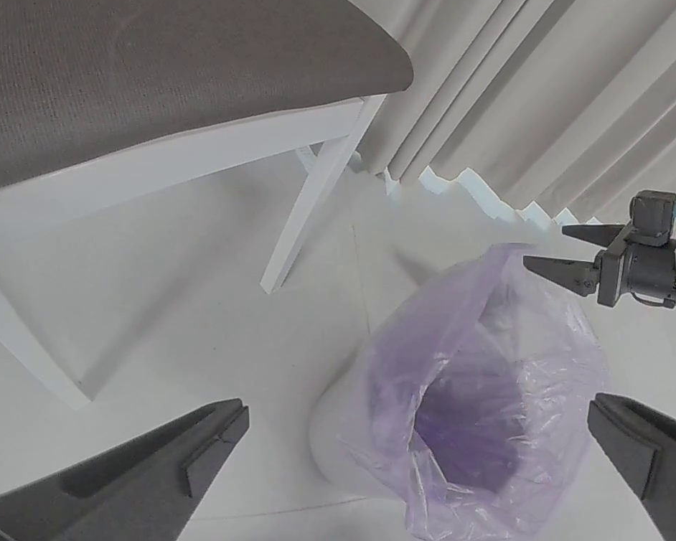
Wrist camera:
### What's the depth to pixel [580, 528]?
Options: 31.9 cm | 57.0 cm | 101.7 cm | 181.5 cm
57.0 cm

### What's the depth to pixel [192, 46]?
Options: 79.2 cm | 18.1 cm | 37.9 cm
18.1 cm

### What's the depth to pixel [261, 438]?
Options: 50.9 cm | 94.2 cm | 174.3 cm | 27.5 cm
50.9 cm

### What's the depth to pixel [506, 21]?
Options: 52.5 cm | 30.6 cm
52.5 cm

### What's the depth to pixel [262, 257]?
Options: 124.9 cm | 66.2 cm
66.2 cm

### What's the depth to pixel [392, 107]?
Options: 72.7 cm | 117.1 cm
72.7 cm

